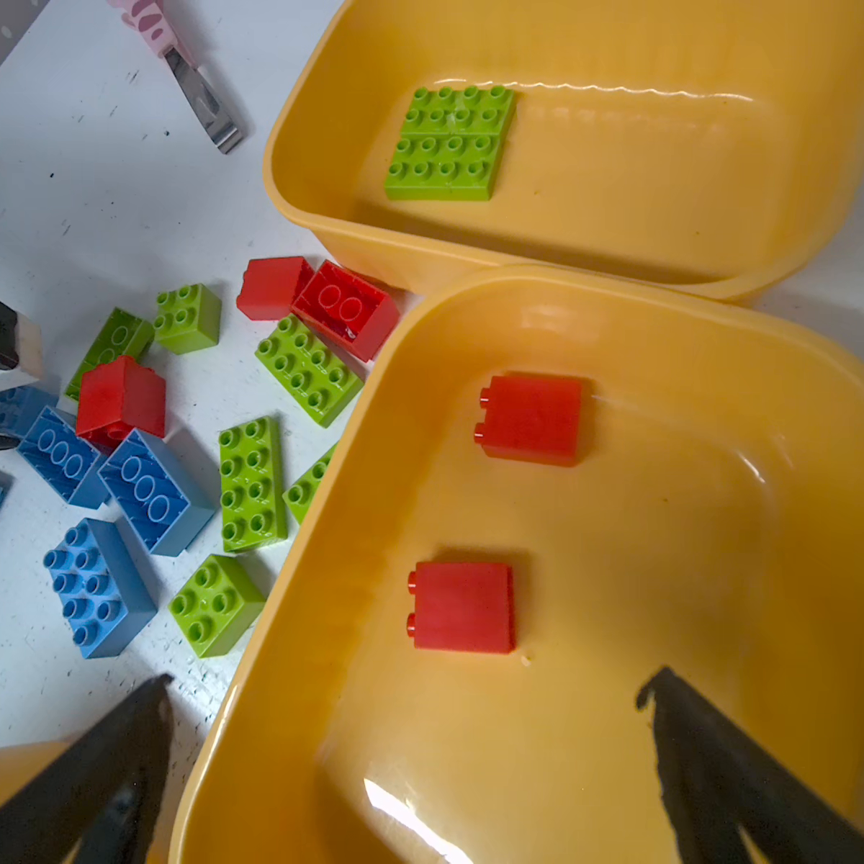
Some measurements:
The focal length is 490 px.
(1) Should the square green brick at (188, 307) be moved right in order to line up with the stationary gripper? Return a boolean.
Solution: true
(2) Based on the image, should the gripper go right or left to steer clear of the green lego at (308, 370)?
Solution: right
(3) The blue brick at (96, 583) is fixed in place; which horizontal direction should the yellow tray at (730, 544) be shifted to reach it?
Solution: left
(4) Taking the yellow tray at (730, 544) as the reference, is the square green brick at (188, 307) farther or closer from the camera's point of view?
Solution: farther
